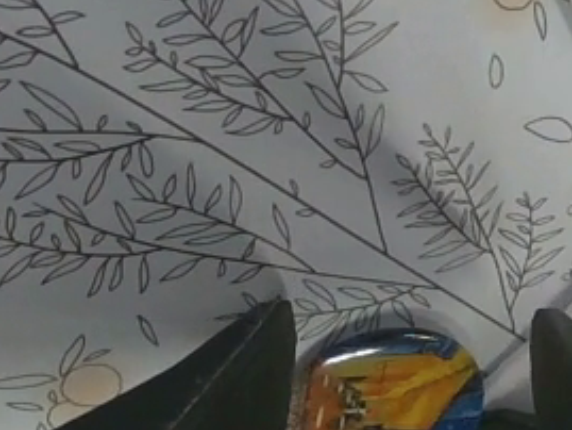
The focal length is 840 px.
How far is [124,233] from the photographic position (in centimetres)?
13.6

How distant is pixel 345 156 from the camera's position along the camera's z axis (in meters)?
0.138

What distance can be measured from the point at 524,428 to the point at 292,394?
54 millimetres

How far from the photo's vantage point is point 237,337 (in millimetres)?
125

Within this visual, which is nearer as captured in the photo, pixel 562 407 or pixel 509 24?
pixel 562 407

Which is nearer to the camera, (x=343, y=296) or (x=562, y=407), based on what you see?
(x=562, y=407)

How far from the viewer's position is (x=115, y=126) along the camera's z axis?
126 mm

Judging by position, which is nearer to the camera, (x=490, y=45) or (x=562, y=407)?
(x=562, y=407)

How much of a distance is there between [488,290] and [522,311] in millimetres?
12

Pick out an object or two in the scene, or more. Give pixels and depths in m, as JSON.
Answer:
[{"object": "brooch", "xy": [383, 411], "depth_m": 0.165}, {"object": "patterned mat", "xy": [9, 26], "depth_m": 0.115}]

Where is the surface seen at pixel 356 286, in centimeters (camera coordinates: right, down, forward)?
(1.3, 1.3, 15.4)

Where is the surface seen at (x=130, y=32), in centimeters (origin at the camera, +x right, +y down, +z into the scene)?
(-2.1, -2.5, 11.9)

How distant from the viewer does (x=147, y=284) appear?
0.142 meters

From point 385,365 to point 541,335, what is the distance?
3.8cm

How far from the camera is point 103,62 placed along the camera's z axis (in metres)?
0.121

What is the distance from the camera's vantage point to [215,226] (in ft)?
0.457

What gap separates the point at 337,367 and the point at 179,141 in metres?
0.056

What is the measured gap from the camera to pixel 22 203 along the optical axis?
12.9 centimetres
